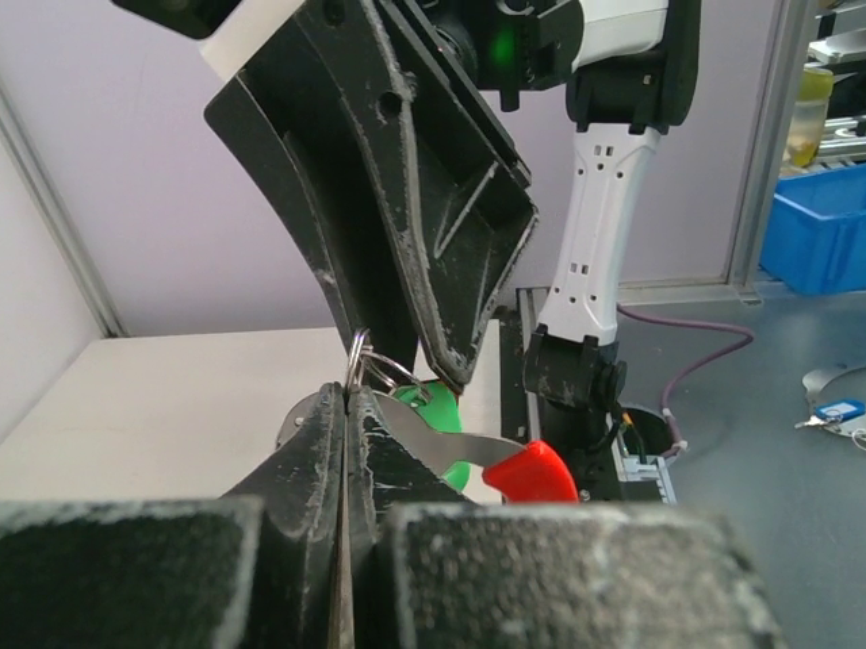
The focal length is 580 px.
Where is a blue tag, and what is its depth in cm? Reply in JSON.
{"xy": [846, 409], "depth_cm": 59.0}
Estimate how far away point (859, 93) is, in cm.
123.4
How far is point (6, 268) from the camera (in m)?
0.868
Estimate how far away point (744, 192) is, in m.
0.739
